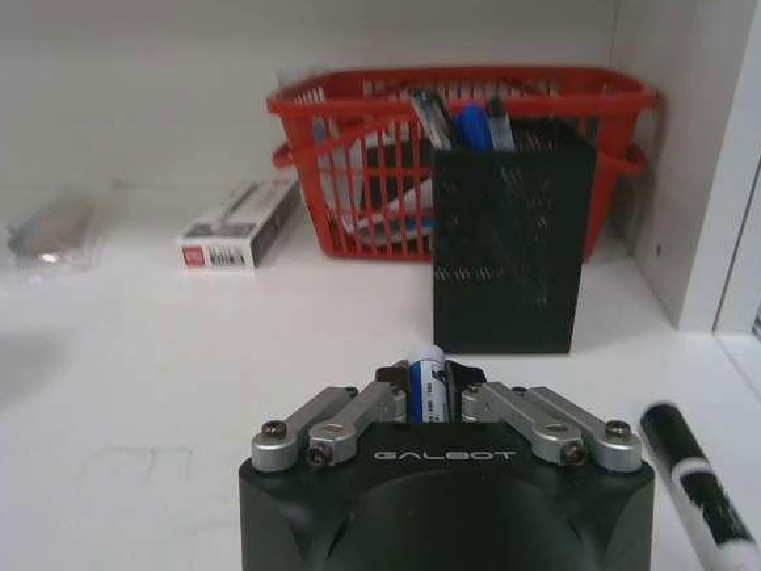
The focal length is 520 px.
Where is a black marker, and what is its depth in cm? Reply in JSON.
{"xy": [697, 499], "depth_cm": 17.3}
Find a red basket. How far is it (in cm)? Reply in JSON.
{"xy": [382, 158], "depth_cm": 32.1}
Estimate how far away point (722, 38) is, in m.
0.240
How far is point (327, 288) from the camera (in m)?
0.341
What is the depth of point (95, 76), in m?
0.504
